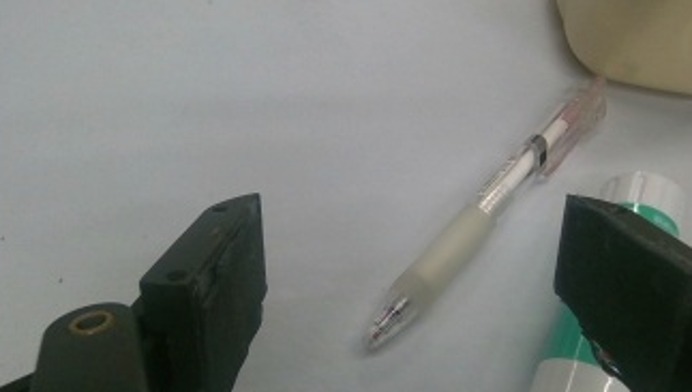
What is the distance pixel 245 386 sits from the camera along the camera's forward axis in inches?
4.60

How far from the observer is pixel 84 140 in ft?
0.483

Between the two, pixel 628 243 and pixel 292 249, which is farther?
pixel 292 249

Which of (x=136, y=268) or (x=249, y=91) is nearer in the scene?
(x=136, y=268)

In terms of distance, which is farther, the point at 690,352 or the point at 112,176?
the point at 112,176

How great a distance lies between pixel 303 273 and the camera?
0.135 m

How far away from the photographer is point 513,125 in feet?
0.584

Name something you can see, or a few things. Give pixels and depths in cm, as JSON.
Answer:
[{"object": "tube", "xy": [585, 388], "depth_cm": 10.6}, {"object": "pen", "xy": [489, 213], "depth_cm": 15.1}, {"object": "cup", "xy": [682, 20], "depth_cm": 16.2}]

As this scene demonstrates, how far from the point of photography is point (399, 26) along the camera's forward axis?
0.197 meters

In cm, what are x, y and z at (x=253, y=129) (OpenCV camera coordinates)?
(-3.1, -2.2, 15.9)

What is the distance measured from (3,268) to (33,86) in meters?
0.063

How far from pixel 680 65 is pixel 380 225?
13.8 centimetres

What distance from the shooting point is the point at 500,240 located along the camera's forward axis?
0.493 ft

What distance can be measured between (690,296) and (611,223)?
2.0 centimetres

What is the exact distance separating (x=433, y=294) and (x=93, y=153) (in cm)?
11.2

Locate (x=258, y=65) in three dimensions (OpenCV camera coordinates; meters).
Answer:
(-0.032, -0.048, 0.174)

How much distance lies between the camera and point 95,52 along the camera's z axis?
16.6cm

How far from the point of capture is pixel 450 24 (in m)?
0.203
